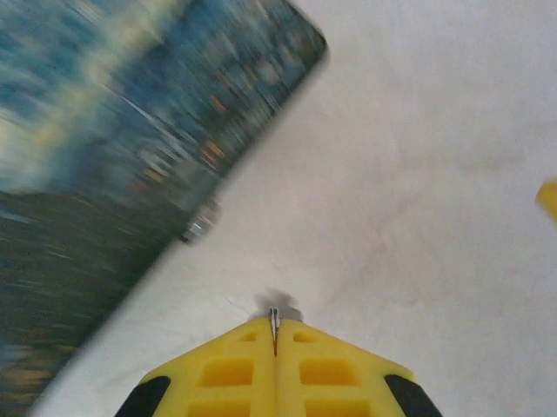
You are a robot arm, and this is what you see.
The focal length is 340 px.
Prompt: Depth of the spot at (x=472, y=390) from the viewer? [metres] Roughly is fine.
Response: 0.30 metres

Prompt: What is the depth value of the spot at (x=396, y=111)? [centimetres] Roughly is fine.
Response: 31 centimetres

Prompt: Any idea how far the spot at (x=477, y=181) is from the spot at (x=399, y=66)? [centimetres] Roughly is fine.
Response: 13 centimetres

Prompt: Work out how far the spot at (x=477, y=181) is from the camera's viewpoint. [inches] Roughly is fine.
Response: 13 inches

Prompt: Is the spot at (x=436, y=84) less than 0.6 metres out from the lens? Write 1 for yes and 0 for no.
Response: 1

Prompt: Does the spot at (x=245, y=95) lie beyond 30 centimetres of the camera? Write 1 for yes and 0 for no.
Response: 0

